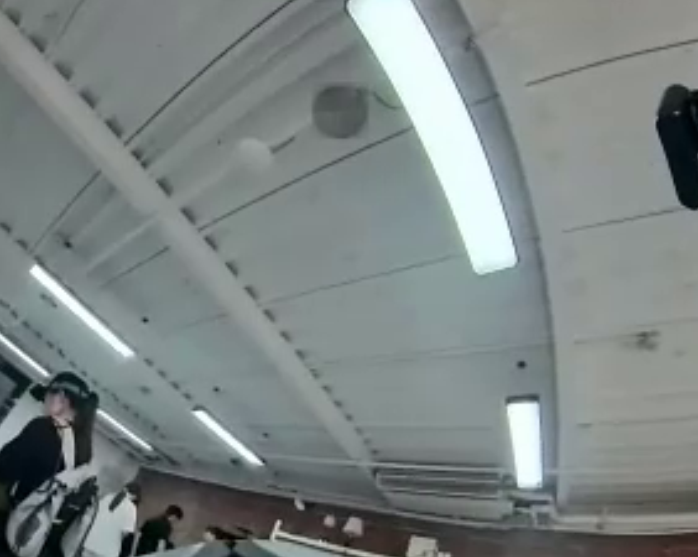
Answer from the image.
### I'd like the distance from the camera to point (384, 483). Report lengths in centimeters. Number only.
384.8

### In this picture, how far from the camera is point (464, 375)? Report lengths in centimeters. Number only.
284.8

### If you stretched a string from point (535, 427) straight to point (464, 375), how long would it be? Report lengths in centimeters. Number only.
64.7

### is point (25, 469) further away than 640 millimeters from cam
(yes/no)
yes

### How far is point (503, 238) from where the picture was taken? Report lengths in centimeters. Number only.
164.4

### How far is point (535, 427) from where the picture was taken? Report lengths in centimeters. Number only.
238.0

